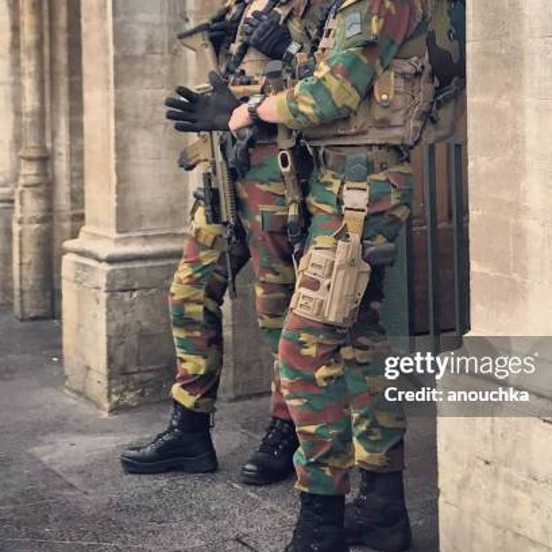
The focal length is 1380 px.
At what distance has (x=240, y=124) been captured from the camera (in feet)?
15.4

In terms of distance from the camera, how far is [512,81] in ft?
12.6

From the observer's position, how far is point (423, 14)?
174 inches

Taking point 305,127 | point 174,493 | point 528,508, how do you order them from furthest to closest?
point 174,493
point 305,127
point 528,508

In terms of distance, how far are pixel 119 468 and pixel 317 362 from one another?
170cm

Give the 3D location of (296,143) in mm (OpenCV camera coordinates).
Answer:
(69, -450, 4684)

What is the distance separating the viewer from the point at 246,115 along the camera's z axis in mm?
4661

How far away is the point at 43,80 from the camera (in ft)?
32.2

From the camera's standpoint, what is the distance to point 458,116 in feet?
15.5

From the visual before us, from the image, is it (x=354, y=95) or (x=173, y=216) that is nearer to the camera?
(x=354, y=95)

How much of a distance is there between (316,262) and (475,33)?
0.88 m

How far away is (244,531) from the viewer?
495cm

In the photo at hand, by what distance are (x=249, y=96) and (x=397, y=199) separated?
1.04 m

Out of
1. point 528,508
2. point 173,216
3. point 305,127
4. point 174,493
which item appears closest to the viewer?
point 528,508

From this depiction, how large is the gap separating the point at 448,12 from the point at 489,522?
1713mm

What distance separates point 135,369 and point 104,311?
334mm

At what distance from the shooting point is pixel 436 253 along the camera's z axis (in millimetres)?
7005

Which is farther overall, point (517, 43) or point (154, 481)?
point (154, 481)

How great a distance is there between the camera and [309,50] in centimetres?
483

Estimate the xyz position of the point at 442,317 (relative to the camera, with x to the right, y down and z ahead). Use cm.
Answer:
(93, 23, 774)

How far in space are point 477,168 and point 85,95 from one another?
3.53m

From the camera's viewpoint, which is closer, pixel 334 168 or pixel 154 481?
pixel 334 168

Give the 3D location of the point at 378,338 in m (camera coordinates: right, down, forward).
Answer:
(0.36, 0.22, 4.80)
